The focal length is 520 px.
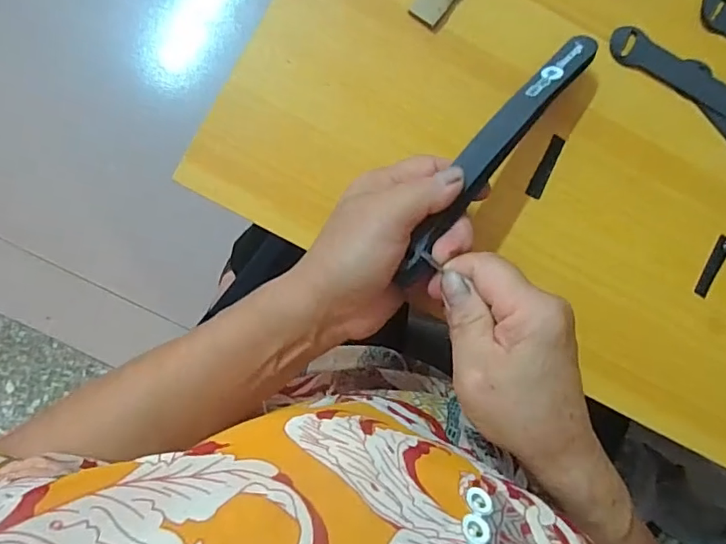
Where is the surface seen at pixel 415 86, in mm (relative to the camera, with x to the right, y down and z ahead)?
(35, -122, 329)

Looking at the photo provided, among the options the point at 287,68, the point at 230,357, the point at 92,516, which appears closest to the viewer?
the point at 92,516

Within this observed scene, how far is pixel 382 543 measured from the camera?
19.2cm

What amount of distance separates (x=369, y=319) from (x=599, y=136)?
20.0 cm

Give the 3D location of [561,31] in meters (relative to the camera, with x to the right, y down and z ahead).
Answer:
(0.134, -0.162, 0.332)

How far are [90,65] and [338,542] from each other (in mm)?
1048

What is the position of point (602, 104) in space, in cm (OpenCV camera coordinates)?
(16.1, -11.3, 33.2)

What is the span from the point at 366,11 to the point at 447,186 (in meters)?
0.146

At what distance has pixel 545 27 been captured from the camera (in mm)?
333

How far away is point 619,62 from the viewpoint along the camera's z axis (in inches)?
13.04

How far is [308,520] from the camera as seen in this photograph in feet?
0.618

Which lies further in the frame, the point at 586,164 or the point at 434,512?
the point at 586,164

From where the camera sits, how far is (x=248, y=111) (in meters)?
0.321

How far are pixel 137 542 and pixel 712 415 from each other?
35.1 centimetres

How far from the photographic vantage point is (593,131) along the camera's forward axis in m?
0.333

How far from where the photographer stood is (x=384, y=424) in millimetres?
240

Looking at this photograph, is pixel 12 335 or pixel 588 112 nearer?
pixel 588 112

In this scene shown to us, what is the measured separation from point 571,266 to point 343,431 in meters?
0.199

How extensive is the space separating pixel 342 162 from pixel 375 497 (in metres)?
0.205

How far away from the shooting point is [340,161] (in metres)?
0.332

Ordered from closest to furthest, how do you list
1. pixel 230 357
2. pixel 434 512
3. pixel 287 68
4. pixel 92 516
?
pixel 92 516, pixel 434 512, pixel 230 357, pixel 287 68

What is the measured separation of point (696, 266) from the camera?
0.341 m

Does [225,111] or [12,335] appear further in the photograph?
[12,335]
